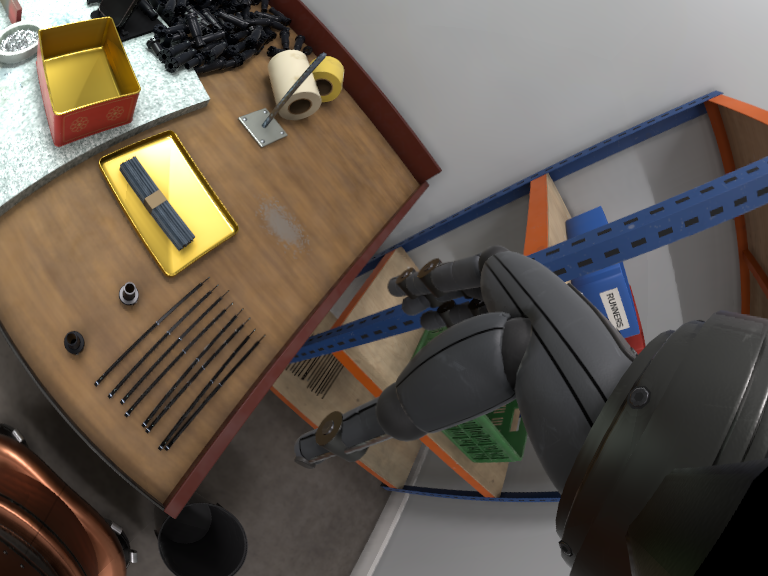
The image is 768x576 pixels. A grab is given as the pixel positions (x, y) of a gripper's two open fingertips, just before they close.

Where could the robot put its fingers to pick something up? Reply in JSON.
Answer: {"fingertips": [[177, 169], [211, 171]]}

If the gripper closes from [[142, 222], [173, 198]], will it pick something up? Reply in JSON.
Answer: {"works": true}

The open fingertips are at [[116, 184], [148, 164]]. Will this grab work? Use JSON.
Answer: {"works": false, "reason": "off_balance"}

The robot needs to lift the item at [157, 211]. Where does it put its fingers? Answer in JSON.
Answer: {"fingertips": [[139, 213], [168, 195]]}

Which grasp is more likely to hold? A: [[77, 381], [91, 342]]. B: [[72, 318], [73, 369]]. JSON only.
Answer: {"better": "B", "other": "slips"}

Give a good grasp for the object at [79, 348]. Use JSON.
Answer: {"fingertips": [[64, 329], [86, 360]]}

